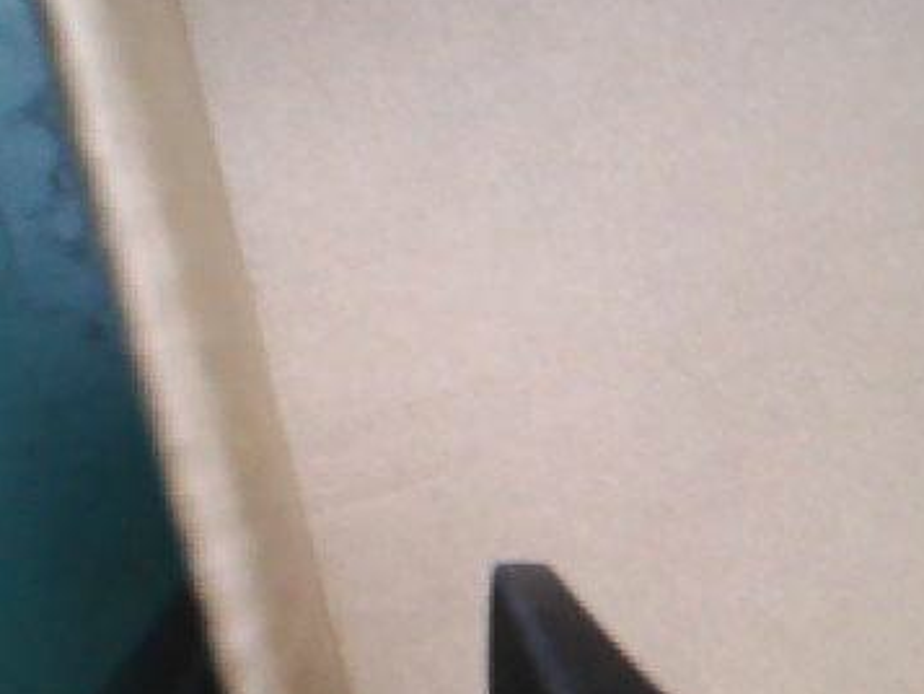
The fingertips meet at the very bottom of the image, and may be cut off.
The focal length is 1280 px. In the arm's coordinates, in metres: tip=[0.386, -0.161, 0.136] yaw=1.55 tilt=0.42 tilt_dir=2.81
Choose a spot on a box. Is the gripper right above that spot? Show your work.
Box: at (643, 179)
Going straight down, the gripper lands at: (327, 589)
Error right in the picture: about 0.044 m
Error up in the picture: about 0.052 m
Picture right, in the arm's axes = (cos(yaw), sin(yaw)) = (cos(1.55), sin(1.55)) = (0.021, 1.000)
Picture up, in the arm's axes = (-sin(yaw), cos(yaw)) = (-1.000, 0.021)
Move = error right * picture right + error up * picture up = 0.044 * (0.021, 1.000) + 0.052 * (-1.000, 0.021) = (-0.051, 0.045) m
New position = tip + move = (0.386, -0.161) + (-0.051, 0.045) = (0.335, -0.116) m
Distance to move = sqrt((-0.051)^2 + 0.045^2) = 0.068 m
Lined up (within 0.02 m)? 0.068 >= 0.02, so no
